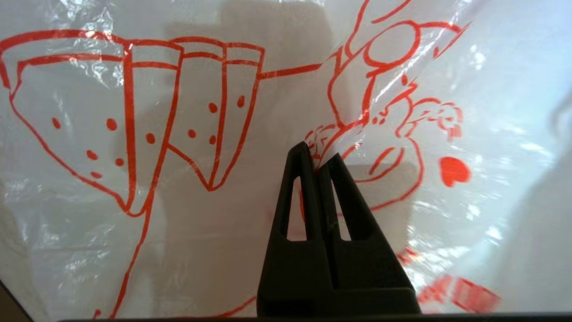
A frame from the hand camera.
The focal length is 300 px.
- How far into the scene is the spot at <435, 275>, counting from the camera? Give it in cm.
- Approximately 17.6 cm.
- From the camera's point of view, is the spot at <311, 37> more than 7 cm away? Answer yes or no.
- Yes.
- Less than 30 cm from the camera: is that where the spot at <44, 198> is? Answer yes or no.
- Yes.
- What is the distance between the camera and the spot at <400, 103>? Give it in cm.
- Approximately 15.4 cm.
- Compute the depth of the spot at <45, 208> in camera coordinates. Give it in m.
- Approximately 0.186 m.
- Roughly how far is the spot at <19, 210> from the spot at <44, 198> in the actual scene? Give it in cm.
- Approximately 2.0 cm.
